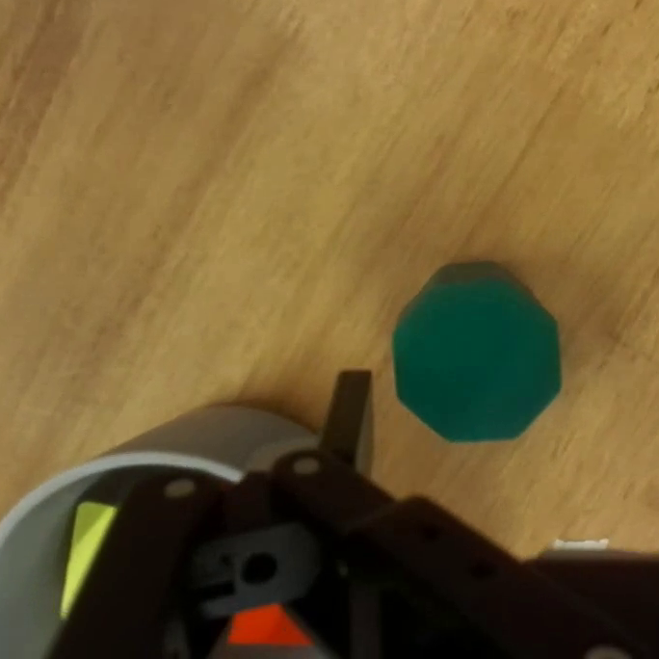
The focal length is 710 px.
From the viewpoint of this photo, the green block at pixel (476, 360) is 6.1 inches away.
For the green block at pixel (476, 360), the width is 1.5 inches.
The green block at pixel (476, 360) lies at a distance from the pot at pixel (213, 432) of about 2.6 inches.
